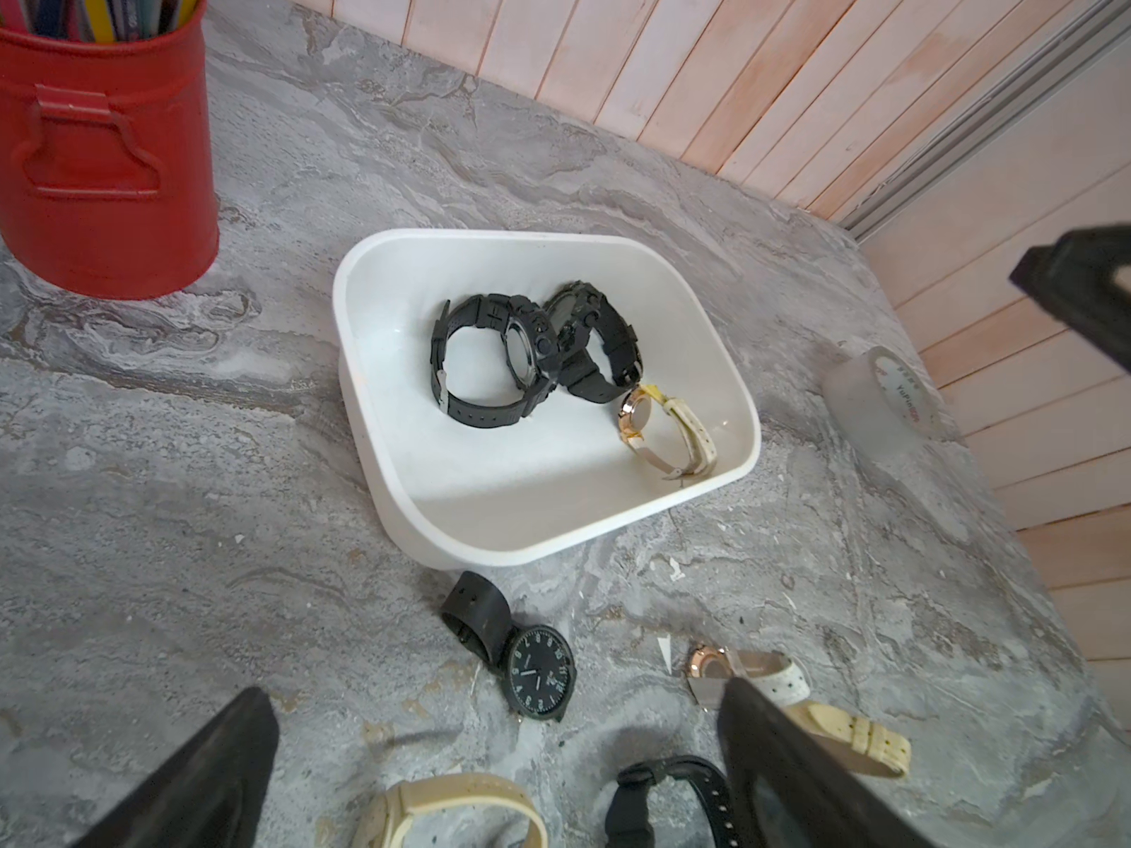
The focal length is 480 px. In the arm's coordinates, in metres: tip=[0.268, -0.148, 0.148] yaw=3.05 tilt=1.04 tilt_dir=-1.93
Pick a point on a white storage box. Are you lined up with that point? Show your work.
White storage box: at (501, 496)
Going straight down, the gripper lands at: (367, 715)
Gap right in the image: about 0.060 m
Gap up in the image: about 0.100 m
Image right, in the arm's axes = (cos(yaw), sin(yaw)) = (cos(3.05), sin(3.05)) = (-0.996, 0.091)
Image up, in the arm's axes = (-sin(yaw), cos(yaw)) = (-0.091, -0.996)
Move = gap right * image right + gap up * image up = 0.060 * (-0.996, 0.091) + 0.100 * (-0.091, -0.996) = (-0.069, -0.094) m
New position = tip + move = (0.268, -0.148) + (-0.069, -0.094) = (0.199, -0.242) m
Length of the move = sqrt((-0.069)^2 + (-0.094)^2) = 0.117 m
Lined up (within 0.02 m)? 0.117 >= 0.02, so no
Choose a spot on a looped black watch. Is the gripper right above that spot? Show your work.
Looped black watch: at (501, 313)
Going straight down, the gripper lands at: (367, 715)
Gap right in the image: about 0.046 m
Gap up in the image: about 0.195 m
Image right, in the arm's axes = (cos(yaw), sin(yaw)) = (cos(3.05), sin(3.05)) = (-0.996, 0.091)
Image up, in the arm's axes = (-sin(yaw), cos(yaw)) = (-0.091, -0.996)
Move = gap right * image right + gap up * image up = 0.046 * (-0.996, 0.091) + 0.195 * (-0.091, -0.996) = (-0.064, -0.190) m
New position = tip + move = (0.268, -0.148) + (-0.064, -0.190) = (0.204, -0.338) m
Length of the move = sqrt((-0.064)^2 + (-0.190)^2) = 0.200 m
Lined up (within 0.02 m)? 0.200 >= 0.02, so no
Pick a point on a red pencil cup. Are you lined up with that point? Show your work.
Red pencil cup: at (77, 125)
Going straight down, the gripper lands at: (367, 715)
Gap right in the image: about -0.135 m
Gap up in the image: about 0.161 m
Image right, in the arm's axes = (cos(yaw), sin(yaw)) = (cos(3.05), sin(3.05)) = (-0.996, 0.091)
Image up, in the arm's axes = (-sin(yaw), cos(yaw)) = (-0.091, -0.996)
Move = gap right * image right + gap up * image up = -0.135 * (-0.996, 0.091) + 0.161 * (-0.091, -0.996) = (0.120, -0.173) m
New position = tip + move = (0.268, -0.148) + (0.120, -0.173) = (0.388, -0.321) m
Length of the move = sqrt(0.120^2 + (-0.173)^2) = 0.211 m
Lined up (within 0.02 m)? 0.211 >= 0.02, so no
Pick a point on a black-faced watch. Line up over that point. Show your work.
Black-faced watch: at (524, 651)
Going straight down, the gripper lands at: (367, 715)
Gap right in the image: about 0.071 m
Gap up in the image: about 0.025 m
Image right, in the arm's axes = (cos(yaw), sin(yaw)) = (cos(3.05), sin(3.05)) = (-0.996, 0.091)
Image up, in the arm's axes = (-sin(yaw), cos(yaw)) = (-0.091, -0.996)
Move = gap right * image right + gap up * image up = 0.071 * (-0.996, 0.091) + 0.025 * (-0.091, -0.996) = (-0.073, -0.018) m
New position = tip + move = (0.268, -0.148) + (-0.073, -0.018) = (0.195, -0.166) m
Length of the move = sqrt((-0.073)^2 + (-0.018)^2) = 0.075 m
Lined up before the move (within 0.02 m)? 0.075 >= 0.02, so no
